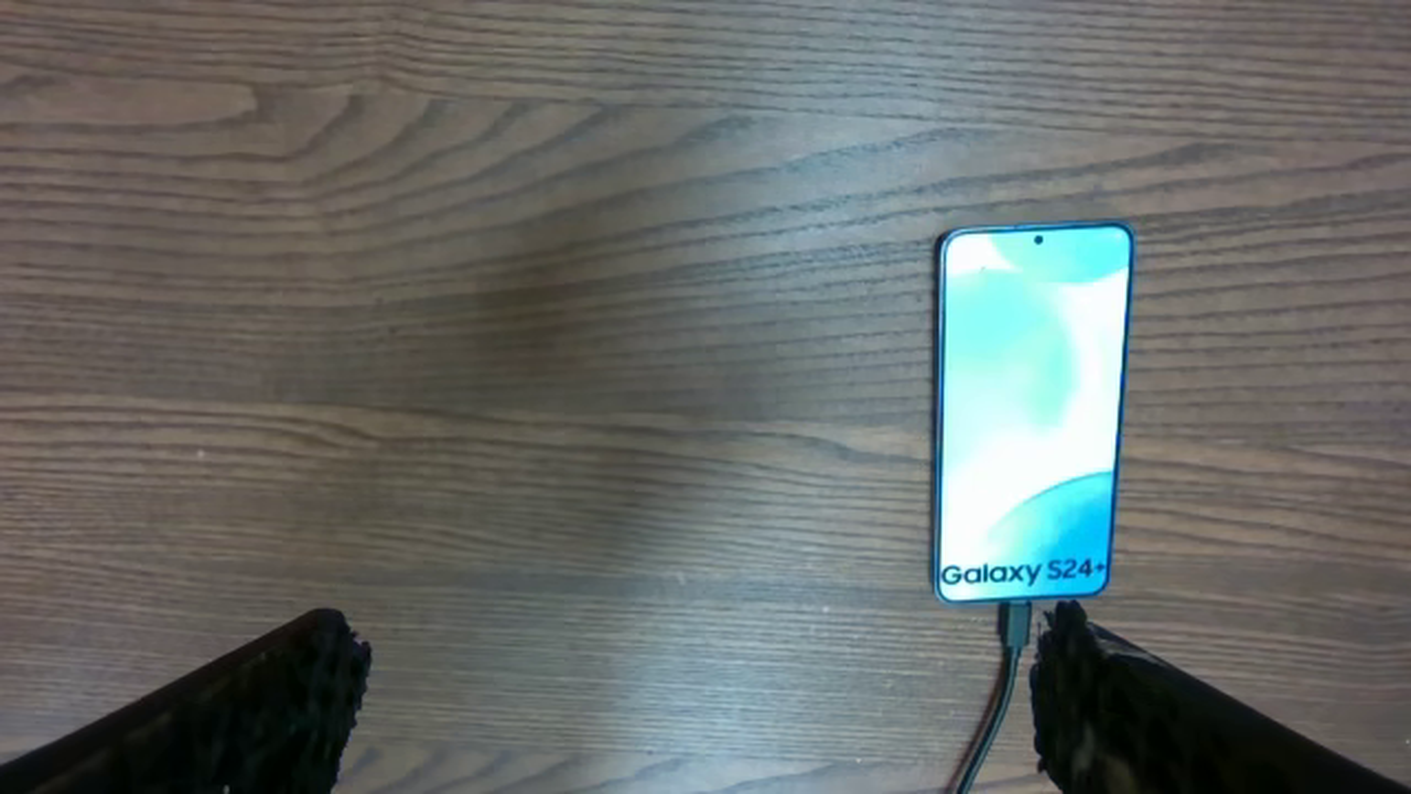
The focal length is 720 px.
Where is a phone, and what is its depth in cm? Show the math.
Pixel: (1037, 279)
Opposite edges: (1029, 598), (1036, 225)
Size in pixels = √((1036 - 1029)² + (598 - 225)²) = 373 px
Physical size ≈ 15.5 cm
Depth = focal length × physical size / size in pixels = 720 × 15.5 / 373 = 29.9 cm
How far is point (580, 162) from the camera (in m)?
0.274
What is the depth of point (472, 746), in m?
0.329
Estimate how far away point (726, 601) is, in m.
0.315
